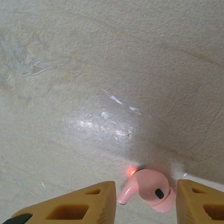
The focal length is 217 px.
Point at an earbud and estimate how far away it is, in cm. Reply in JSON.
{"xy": [149, 188], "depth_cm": 9.9}
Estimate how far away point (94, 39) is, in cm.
9.6
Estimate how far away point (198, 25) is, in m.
0.082
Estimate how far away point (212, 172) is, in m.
0.100
